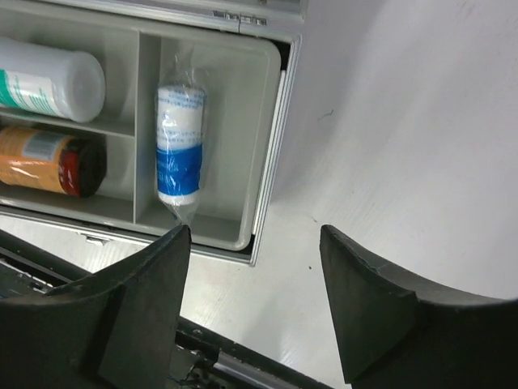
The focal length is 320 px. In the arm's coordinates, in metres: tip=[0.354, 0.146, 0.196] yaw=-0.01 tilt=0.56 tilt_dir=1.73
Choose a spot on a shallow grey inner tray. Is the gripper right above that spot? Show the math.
Shallow grey inner tray: at (137, 62)
Going straight down, the gripper lands at: (266, 186)
Gap right in the image ≈ -0.082 m
Gap up in the image ≈ 0.078 m
Image right, in the arm's axes = (cos(yaw), sin(yaw)) = (cos(-0.01), sin(-0.01)) = (1.000, -0.010)
Image up, in the arm's axes = (-sin(yaw), cos(yaw)) = (0.010, 1.000)
Move = gap right × image right + gap up × image up = -0.082 × (1.000, -0.010) + 0.078 × (0.010, 1.000) = (-0.081, 0.079) m
Goal = tip + move = (0.354, 0.146) + (-0.081, 0.079) = (0.273, 0.225) m
Length of the move = √((-0.081)² + 0.079²) = 0.113 m
Lined up (within 0.02 m)? 0.113 ≥ 0.02, so no
